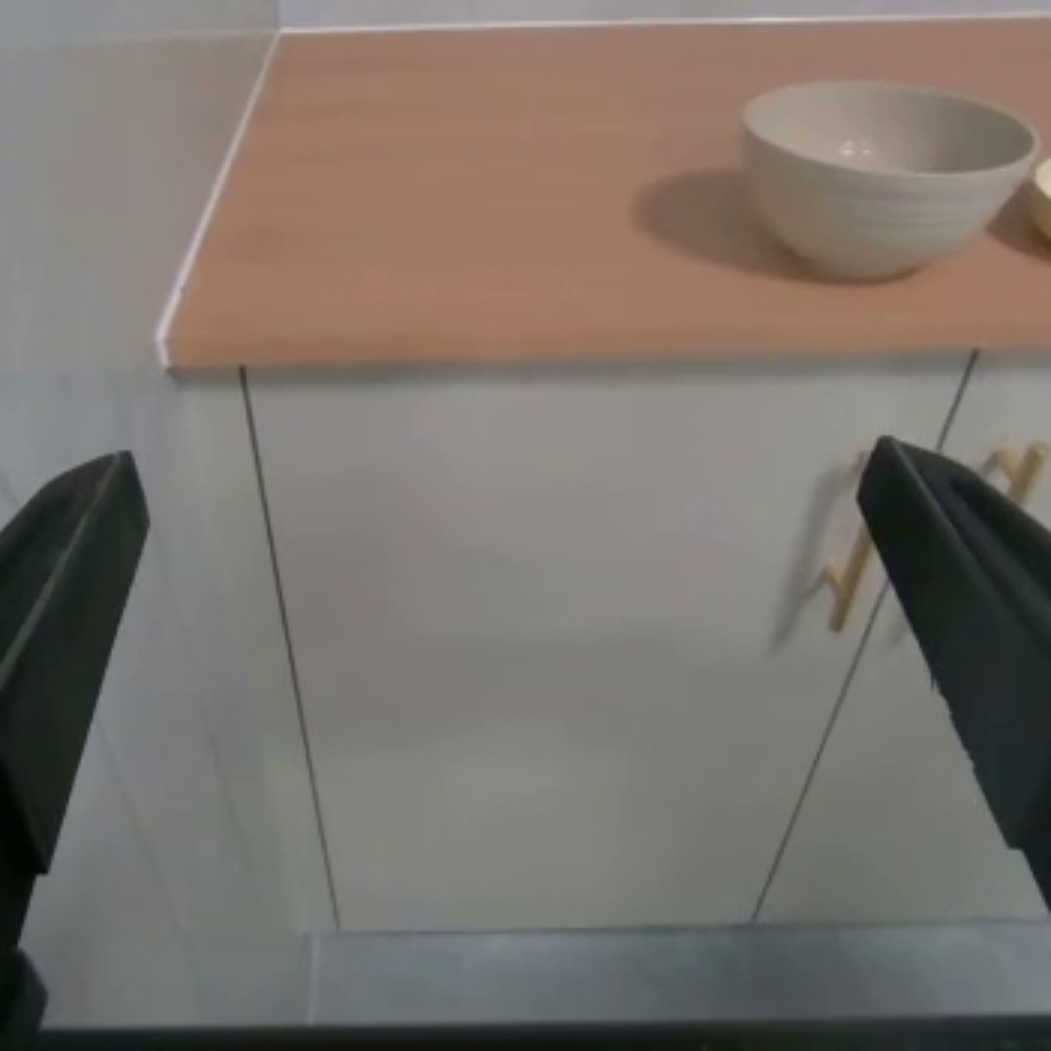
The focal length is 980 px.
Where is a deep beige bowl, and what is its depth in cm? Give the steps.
Position in the image: (884, 175)
Edge pixels: (746, 181), (1025, 181)
Apparent size = 1025 - 746 = 279 px
Actual size ≈ 13.1 cm
Depth = focal length × actual size / apparent size = 980 × 13.1 / 279 = 46.0 cm
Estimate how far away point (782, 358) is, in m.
0.496
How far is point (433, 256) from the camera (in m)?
0.530
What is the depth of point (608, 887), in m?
0.873
